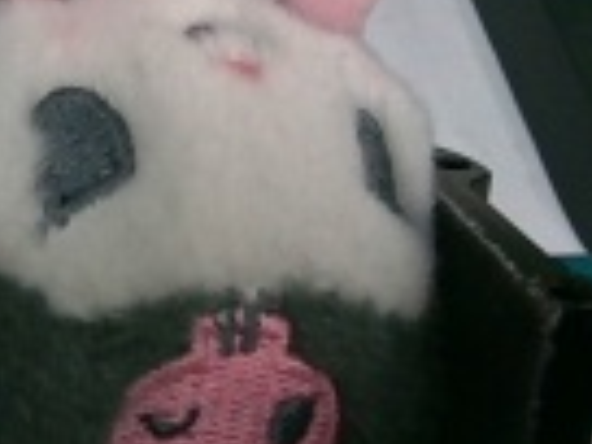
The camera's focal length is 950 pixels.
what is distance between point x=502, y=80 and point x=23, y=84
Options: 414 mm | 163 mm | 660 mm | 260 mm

260 mm

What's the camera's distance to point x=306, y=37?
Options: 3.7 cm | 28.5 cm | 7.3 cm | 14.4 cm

7.3 cm

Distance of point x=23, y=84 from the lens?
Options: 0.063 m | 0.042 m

0.063 m

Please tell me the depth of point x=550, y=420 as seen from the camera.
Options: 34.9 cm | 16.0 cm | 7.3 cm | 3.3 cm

7.3 cm

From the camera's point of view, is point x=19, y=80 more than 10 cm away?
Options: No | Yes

No

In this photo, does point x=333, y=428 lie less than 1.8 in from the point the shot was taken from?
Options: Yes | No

No

